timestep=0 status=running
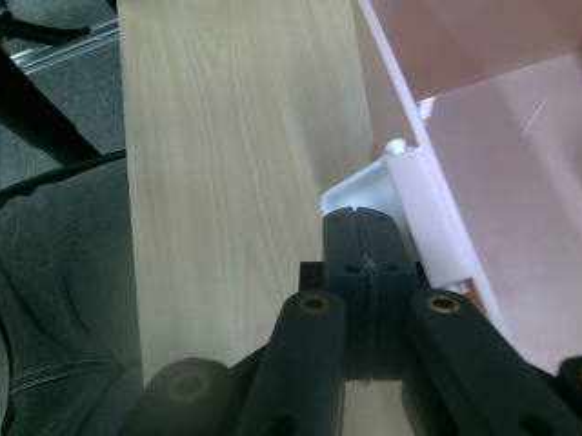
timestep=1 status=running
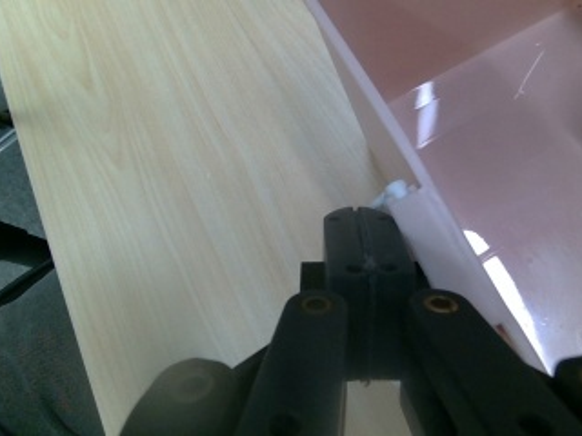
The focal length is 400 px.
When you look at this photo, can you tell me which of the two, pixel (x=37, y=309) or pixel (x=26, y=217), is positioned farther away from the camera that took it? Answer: pixel (x=26, y=217)
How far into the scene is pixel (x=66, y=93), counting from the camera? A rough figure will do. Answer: 31 centimetres
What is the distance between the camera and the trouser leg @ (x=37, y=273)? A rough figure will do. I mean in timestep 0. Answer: 34 centimetres
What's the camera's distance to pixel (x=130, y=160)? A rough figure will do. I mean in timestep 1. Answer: 28 centimetres
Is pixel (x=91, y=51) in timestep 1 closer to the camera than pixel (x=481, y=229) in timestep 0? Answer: no
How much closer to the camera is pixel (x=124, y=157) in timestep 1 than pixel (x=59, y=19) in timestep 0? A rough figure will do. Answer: 109 centimetres
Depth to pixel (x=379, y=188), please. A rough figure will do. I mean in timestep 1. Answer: 21 centimetres
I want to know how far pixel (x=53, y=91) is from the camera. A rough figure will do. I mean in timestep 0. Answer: 128 centimetres
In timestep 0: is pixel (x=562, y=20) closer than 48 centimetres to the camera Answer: yes
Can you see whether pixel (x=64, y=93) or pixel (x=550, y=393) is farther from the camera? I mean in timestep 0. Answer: pixel (x=64, y=93)
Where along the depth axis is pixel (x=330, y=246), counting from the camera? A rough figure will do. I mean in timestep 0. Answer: 9 centimetres
